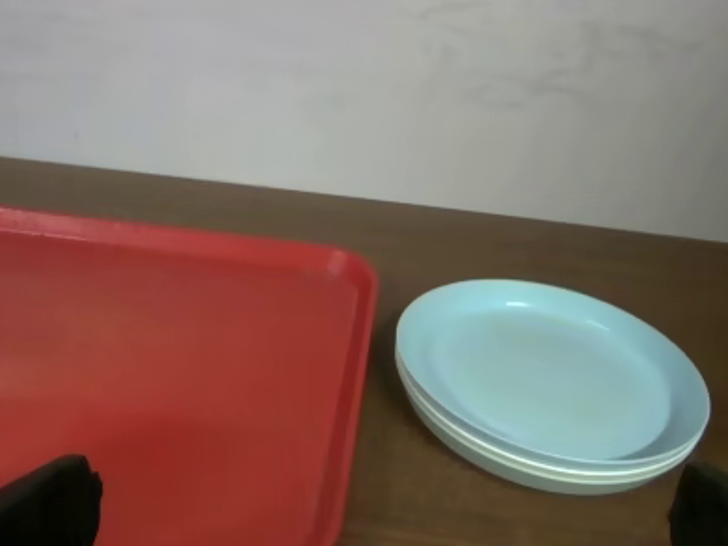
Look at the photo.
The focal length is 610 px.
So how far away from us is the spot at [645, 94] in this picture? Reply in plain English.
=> Relative to the camera, the spot at [645, 94] sits at a depth of 53.8 cm.
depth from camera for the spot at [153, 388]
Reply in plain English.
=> As far as I can tell, the spot at [153, 388] is 35.3 cm from the camera.
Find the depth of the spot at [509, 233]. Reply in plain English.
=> The depth of the spot at [509, 233] is 56.8 cm.
